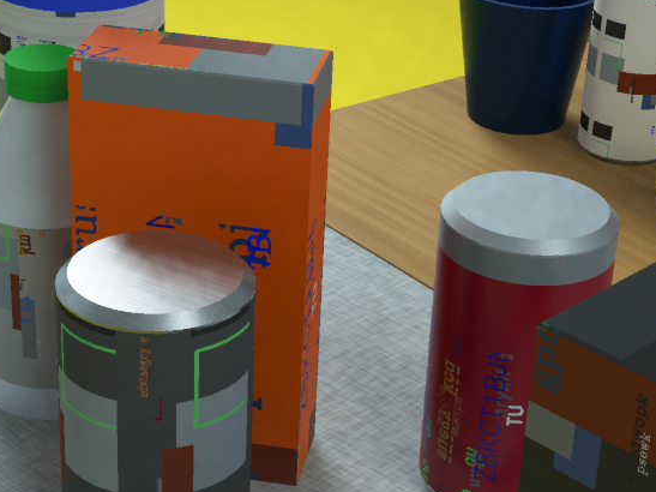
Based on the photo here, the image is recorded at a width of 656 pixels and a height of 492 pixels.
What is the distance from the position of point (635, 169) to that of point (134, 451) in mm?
470

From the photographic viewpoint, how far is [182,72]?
575 mm

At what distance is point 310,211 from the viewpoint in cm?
59.3

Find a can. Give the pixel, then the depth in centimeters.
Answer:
[155, 413], 53.0 centimeters

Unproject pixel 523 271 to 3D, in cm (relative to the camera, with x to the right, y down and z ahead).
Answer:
(6.9, 0.9, 57.7)

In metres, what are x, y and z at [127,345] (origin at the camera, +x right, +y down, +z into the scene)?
(-0.063, 0.031, 0.518)

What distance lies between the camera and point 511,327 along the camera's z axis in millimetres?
588

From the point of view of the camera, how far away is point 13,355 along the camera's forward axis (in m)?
0.669

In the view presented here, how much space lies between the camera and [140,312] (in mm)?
518

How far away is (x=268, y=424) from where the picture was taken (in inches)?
24.98

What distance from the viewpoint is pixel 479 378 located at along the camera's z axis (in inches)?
23.70

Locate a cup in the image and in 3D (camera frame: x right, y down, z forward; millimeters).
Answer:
(523, 43), at (111, -115, 928)

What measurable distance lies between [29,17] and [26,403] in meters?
0.160

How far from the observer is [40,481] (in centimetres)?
64.2
